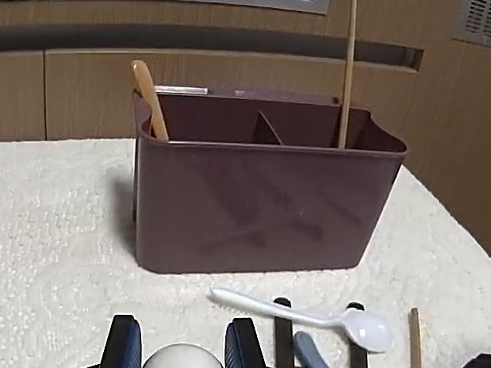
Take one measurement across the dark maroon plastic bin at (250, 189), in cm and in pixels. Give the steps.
True span: about 13.2 cm
Opposite edges: (270, 93), (270, 270)
Apparent span = 270 - 93 = 177 px
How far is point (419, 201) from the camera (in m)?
0.461
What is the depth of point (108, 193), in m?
0.413
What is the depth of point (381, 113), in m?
0.564
